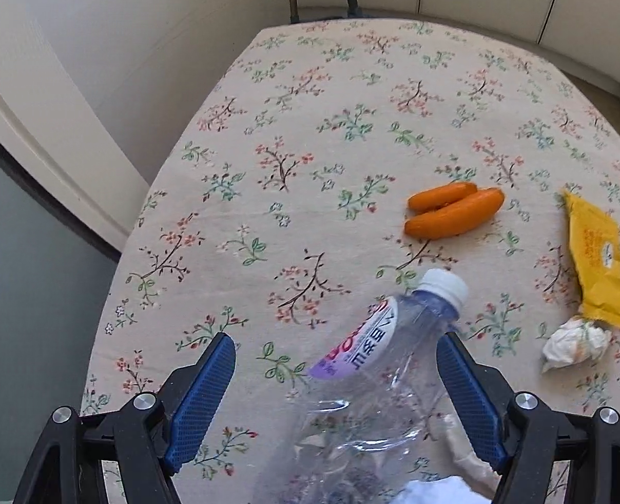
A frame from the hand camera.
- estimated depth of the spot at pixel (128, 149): 388 mm
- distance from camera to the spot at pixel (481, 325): 193 mm
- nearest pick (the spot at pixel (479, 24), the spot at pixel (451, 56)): the spot at pixel (451, 56)
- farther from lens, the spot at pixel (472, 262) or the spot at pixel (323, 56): the spot at pixel (323, 56)
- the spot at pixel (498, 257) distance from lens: 211 mm
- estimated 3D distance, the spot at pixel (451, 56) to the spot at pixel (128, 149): 450 mm
